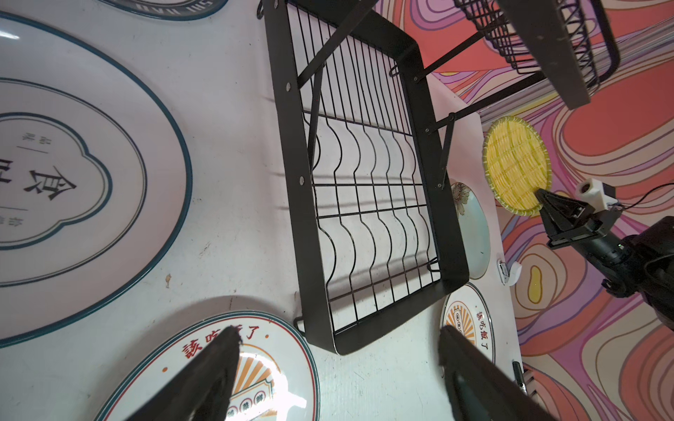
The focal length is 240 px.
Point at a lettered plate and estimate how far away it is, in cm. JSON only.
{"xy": [275, 392], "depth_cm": 23.2}
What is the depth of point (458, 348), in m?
0.079
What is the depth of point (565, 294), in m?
0.608
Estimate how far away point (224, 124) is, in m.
0.253
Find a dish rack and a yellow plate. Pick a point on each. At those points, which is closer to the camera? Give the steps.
Dish rack: pixel (380, 255), depth: about 34.5 cm
Yellow plate: pixel (516, 158), depth: about 44.7 cm
Compare the depths: 34.5 < 44.7
Answer: dish rack
